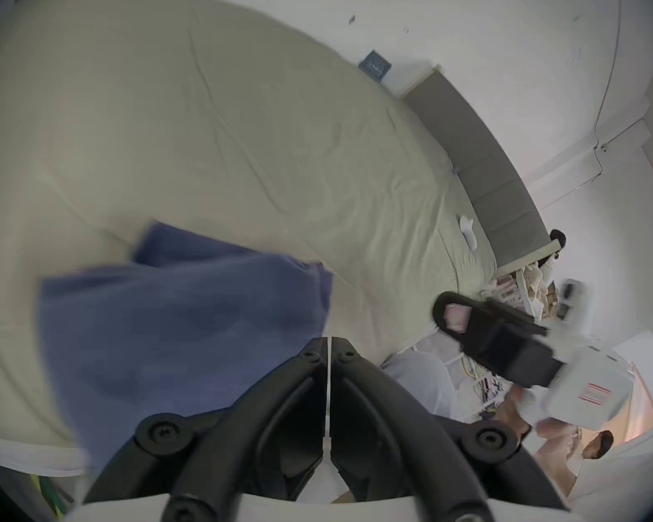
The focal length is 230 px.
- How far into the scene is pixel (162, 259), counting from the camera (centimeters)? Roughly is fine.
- 17 cm
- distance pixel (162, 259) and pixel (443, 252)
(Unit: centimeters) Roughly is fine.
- 62 cm
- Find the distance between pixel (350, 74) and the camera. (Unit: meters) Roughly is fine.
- 0.81 m
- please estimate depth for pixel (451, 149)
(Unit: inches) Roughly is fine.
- 38 in
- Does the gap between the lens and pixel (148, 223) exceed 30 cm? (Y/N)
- N
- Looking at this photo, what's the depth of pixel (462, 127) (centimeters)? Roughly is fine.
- 92 cm
